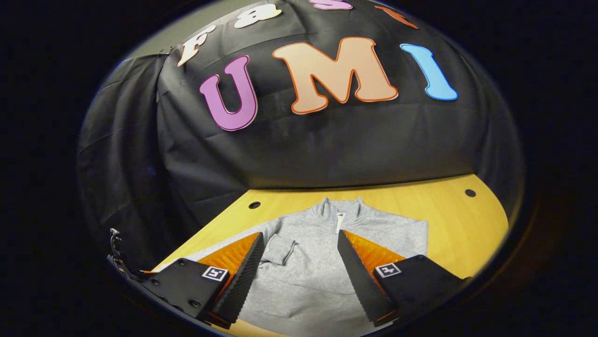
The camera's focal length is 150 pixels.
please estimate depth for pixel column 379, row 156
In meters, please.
0.448 meters
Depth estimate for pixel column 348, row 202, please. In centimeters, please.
44.4 centimeters
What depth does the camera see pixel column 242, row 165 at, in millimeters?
619 millimeters
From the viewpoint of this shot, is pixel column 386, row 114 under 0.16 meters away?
no
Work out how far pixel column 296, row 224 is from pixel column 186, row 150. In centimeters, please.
68.4 centimeters
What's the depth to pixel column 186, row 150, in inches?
24.0 inches
